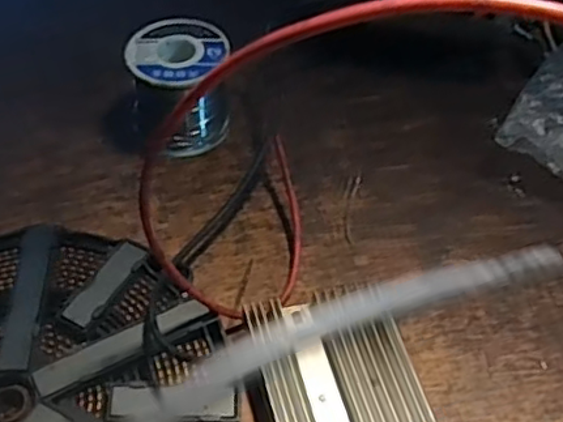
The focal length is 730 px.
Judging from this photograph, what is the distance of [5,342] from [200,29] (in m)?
0.19

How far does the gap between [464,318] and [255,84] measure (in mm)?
184

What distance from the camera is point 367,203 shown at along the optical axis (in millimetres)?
373

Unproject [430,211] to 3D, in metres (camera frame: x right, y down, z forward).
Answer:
(0.072, 0.001, 0.372)

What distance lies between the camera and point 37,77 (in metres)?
0.42

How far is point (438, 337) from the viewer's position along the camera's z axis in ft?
1.06

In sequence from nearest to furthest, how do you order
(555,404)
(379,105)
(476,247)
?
(555,404) → (476,247) → (379,105)

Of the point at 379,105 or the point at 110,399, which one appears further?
the point at 379,105

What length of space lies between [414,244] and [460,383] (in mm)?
74

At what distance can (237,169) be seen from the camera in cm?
38.6

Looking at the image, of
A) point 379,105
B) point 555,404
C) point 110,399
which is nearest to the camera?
point 110,399

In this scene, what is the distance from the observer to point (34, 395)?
27.5 centimetres

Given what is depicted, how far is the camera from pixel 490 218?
1.214 ft

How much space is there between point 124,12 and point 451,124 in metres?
0.21

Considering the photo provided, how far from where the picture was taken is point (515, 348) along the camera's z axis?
32.2 cm

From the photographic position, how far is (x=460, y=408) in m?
0.30

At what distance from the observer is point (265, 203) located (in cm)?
37.0

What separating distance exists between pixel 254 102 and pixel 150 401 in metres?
0.20

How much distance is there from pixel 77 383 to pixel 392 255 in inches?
6.26

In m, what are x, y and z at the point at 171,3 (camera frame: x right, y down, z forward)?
(-0.068, -0.127, 0.456)

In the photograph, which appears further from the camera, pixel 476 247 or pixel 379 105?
pixel 379 105

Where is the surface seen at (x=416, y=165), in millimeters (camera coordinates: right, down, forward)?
(68, -23, 391)
